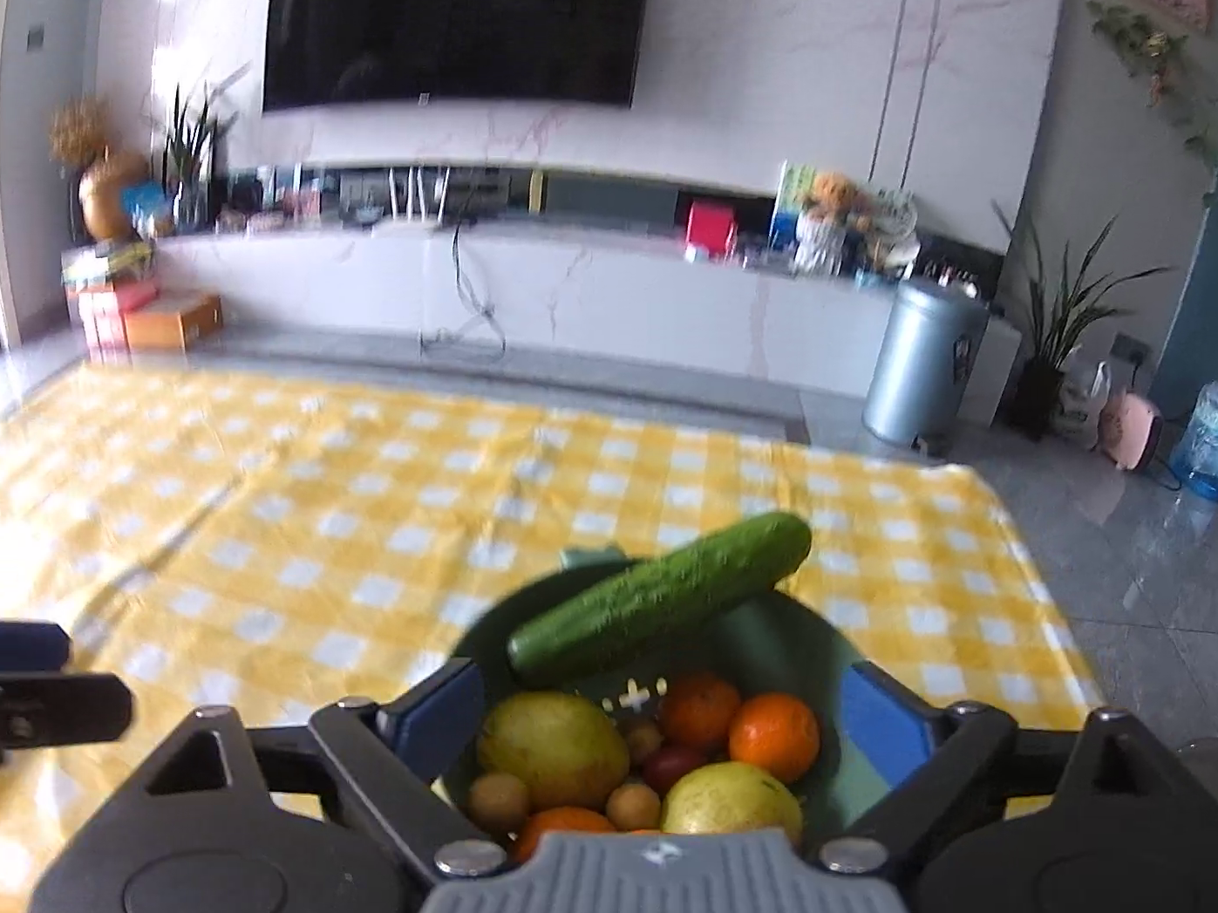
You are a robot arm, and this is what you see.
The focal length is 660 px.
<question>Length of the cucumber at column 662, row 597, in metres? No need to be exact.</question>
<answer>Approximately 0.16 metres</answer>
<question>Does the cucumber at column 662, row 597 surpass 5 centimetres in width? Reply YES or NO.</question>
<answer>NO</answer>
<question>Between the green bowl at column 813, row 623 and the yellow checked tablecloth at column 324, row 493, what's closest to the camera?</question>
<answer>The green bowl</answer>
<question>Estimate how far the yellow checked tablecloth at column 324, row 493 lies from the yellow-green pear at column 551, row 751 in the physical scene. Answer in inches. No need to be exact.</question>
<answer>Approximately 13 inches</answer>
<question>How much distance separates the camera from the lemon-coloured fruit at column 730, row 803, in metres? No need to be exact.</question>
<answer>Approximately 0.25 metres</answer>
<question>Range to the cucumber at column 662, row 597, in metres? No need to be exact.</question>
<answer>Approximately 0.29 metres</answer>
